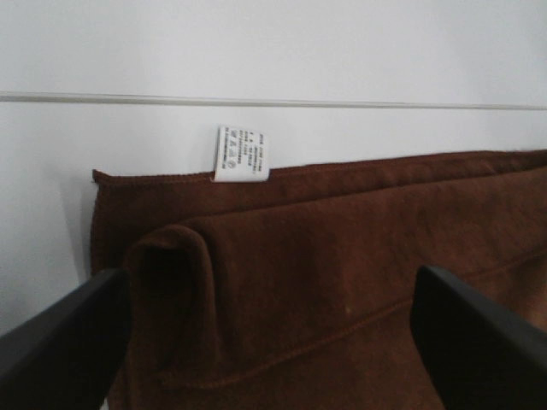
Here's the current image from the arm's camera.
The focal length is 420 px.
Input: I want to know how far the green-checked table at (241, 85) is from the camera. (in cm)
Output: not in view
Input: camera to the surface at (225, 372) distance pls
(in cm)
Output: 17.8 cm
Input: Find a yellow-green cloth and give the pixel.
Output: no yellow-green cloth in this image
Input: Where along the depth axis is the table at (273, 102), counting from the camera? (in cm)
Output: 24.0 cm
